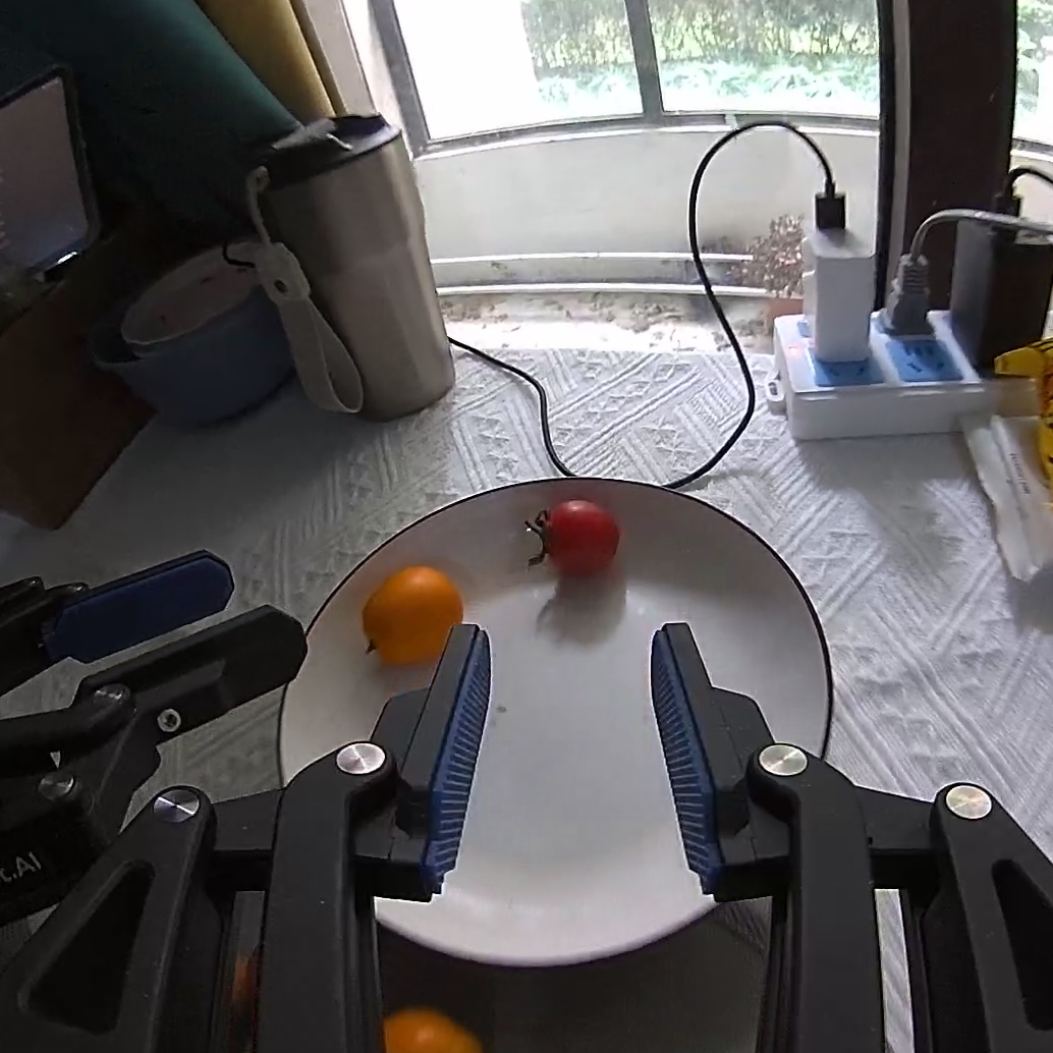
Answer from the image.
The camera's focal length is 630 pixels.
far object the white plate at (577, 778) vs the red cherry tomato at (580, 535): The red cherry tomato
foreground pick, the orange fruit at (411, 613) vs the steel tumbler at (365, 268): The orange fruit
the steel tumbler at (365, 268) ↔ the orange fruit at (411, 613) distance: 170 mm
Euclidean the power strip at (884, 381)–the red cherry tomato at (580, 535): 156 mm
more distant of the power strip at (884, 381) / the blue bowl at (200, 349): The blue bowl
